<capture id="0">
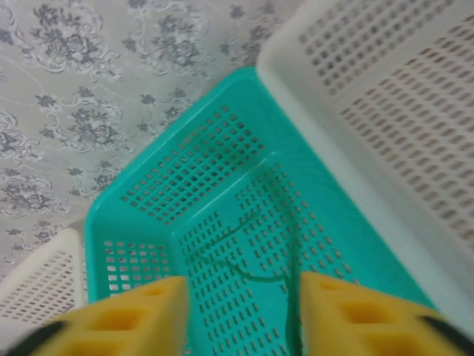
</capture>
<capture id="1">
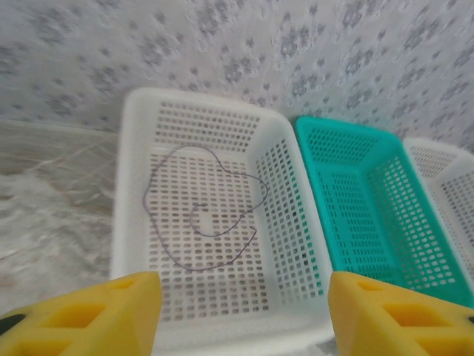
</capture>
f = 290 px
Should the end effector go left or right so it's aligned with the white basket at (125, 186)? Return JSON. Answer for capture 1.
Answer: {"estimate": "left"}
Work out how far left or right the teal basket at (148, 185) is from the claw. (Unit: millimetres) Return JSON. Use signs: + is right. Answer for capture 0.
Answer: {"right_mm": -104}
